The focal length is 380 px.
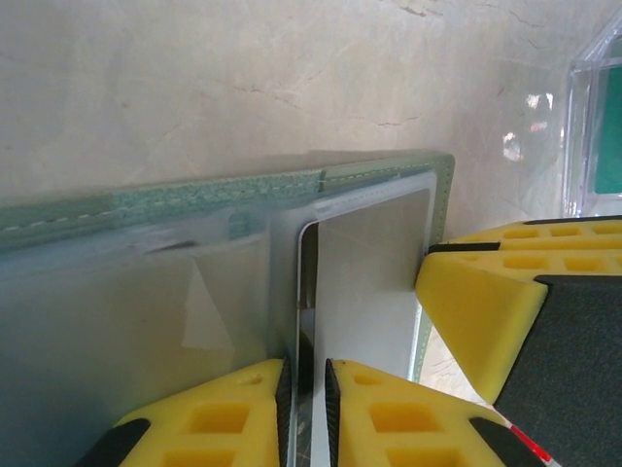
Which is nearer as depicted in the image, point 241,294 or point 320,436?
point 241,294

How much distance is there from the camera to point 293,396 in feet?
0.32

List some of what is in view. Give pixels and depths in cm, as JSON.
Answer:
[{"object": "card holder", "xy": [194, 195], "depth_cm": 7.1}]

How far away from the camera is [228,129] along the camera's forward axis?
7.2 centimetres

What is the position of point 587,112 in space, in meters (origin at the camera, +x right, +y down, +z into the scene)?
(0.141, -0.061, 0.188)

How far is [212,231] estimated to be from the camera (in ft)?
0.25

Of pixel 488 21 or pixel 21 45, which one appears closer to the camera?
pixel 21 45

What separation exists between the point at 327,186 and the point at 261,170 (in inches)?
0.74

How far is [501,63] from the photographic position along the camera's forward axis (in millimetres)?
127

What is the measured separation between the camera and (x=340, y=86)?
8.6cm

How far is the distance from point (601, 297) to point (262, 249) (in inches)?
2.77

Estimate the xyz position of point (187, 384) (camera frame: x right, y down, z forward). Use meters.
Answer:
(-0.025, 0.031, 0.079)

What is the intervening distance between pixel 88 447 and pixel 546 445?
0.10m

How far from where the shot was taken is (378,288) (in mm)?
114

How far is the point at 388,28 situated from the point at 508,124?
0.258 ft

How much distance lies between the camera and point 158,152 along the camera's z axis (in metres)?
0.07

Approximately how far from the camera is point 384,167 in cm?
10.4

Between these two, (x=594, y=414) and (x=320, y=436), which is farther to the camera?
(x=320, y=436)
